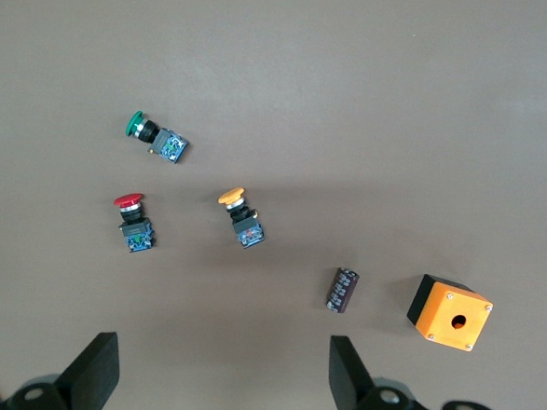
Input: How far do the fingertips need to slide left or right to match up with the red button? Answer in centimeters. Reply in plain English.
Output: My estimate is 15.7 cm left.
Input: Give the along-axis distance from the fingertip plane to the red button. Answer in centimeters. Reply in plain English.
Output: About 33.5 cm, forward only.
